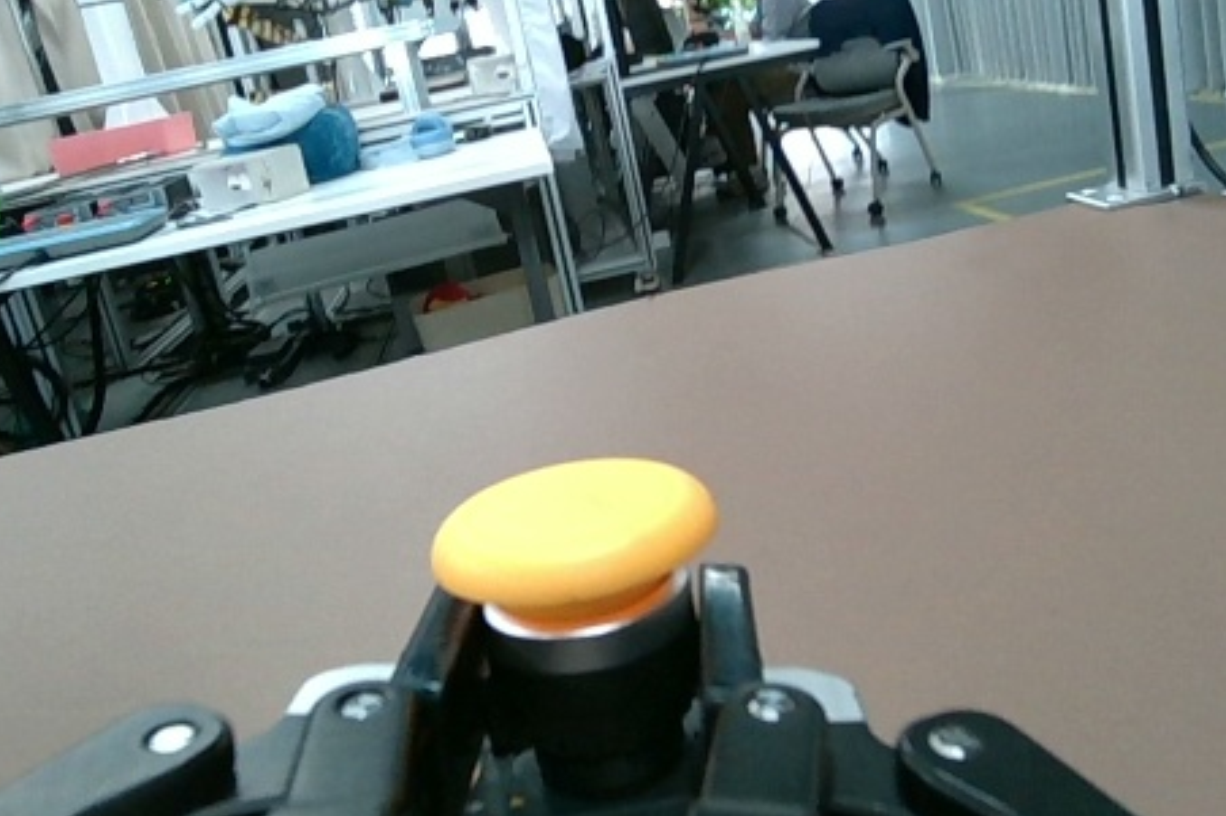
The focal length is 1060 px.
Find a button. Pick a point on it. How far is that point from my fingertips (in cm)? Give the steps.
Where the fingertips would meet: at (593, 666), depth: about 16.4 cm
Button: at (576, 543), depth: about 12.3 cm
Forward = object depth - fingertip depth = 12.3 - 16.4 = -4.1 cm
Right of the fingertips: about 0.1 cm
Down from the fingertips: about -3.0 cm
Distance = sqrt(forward^2 + right^2 + down^2) = sqrt((-4.1)^2 + 0.1^2 + (-3.0)^2) = 5.1 cm
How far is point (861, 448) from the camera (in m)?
0.410
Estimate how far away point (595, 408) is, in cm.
50.8
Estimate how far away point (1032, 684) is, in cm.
26.2
